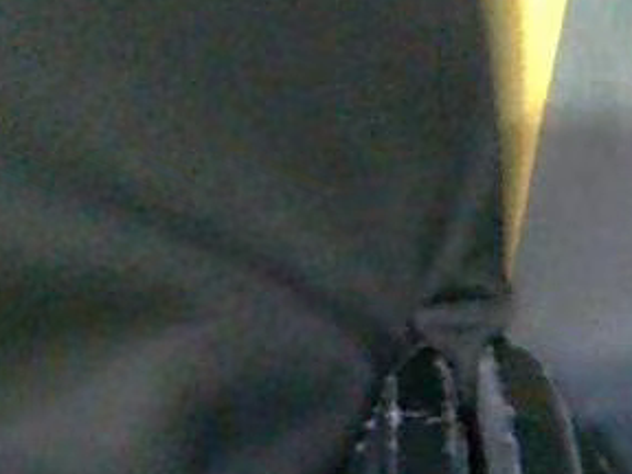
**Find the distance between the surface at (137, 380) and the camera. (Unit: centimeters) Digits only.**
8.5

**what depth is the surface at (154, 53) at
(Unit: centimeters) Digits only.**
8.8

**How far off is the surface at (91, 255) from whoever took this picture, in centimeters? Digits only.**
8.6

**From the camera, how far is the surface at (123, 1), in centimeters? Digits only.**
8.7

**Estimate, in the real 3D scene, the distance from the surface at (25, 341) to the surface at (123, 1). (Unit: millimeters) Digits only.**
34

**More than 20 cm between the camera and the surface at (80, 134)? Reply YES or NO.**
NO

